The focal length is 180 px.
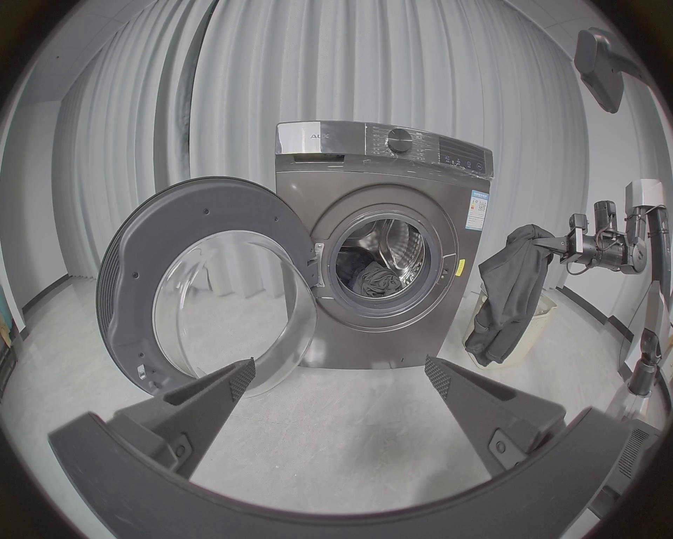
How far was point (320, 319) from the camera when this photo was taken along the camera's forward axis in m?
0.577

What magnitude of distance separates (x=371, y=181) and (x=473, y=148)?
0.307m

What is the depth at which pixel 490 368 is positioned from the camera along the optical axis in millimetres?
618

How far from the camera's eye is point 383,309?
1.866ft

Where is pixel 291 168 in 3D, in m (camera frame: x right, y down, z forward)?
(-0.108, -0.243, 0.401)

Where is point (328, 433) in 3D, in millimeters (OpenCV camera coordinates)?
(-24, 528, 456)

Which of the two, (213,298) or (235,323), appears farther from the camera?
(213,298)

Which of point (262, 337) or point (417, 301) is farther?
point (262, 337)

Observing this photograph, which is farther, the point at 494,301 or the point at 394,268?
the point at 394,268

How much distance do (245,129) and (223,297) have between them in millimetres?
1059

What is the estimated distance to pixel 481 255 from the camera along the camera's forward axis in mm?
1032

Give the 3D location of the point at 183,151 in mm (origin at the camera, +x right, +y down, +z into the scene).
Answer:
(-889, -686, 748)

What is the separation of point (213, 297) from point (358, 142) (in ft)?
4.187

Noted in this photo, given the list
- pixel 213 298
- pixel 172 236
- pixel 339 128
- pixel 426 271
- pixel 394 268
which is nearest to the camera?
pixel 172 236

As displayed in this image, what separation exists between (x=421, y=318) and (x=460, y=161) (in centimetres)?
49.3

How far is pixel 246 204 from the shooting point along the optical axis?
0.269 metres

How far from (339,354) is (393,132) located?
0.715 m

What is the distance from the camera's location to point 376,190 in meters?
0.427

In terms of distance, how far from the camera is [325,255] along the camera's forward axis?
49.9 cm

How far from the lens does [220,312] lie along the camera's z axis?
98.2 centimetres

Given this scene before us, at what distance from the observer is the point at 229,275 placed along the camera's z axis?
1.106 metres

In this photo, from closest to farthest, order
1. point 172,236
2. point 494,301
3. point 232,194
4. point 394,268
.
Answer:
point 172,236, point 232,194, point 494,301, point 394,268

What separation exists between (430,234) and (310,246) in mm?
328
